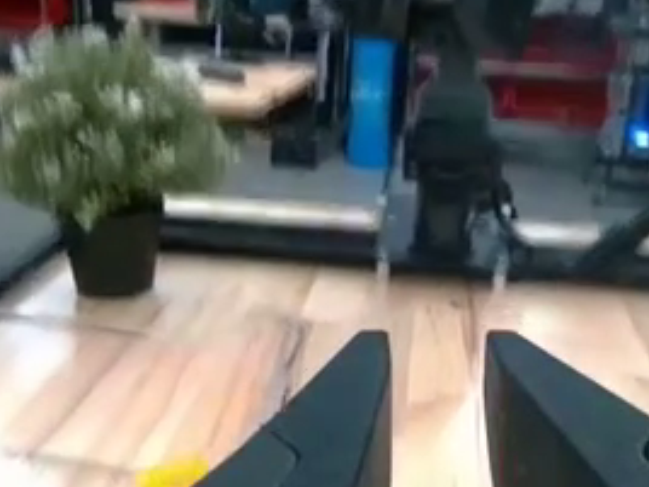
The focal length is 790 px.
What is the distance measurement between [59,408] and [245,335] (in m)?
0.157

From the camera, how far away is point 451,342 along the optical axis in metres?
0.623

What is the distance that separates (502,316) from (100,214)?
34.3 cm

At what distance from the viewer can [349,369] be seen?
0.301ft

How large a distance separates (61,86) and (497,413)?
57.4 centimetres

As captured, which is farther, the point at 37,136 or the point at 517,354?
the point at 37,136

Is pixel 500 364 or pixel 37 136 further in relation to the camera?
pixel 37 136

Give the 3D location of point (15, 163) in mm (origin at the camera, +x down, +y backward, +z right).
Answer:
(-60, -601, -231)

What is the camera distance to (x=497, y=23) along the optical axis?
42.0cm

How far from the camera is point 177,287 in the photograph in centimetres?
70.4

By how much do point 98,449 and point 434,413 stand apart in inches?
8.44

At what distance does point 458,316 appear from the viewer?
66.8cm

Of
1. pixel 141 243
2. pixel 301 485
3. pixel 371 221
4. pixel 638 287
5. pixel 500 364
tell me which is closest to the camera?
pixel 301 485

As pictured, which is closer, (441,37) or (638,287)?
(441,37)

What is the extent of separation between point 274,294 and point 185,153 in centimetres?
15.0

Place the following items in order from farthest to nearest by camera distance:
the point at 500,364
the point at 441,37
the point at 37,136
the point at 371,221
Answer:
the point at 371,221, the point at 37,136, the point at 441,37, the point at 500,364

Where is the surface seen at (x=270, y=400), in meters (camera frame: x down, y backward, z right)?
(0.105, -0.529, -0.036)

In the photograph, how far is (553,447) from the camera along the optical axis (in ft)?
0.245

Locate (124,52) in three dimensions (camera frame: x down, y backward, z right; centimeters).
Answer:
(-15.2, -63.1, -15.8)

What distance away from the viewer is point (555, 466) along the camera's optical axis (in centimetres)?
7.4

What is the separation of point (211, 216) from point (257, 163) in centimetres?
203.9

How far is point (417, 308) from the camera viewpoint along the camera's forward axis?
682mm

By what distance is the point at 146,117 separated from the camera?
0.616 metres
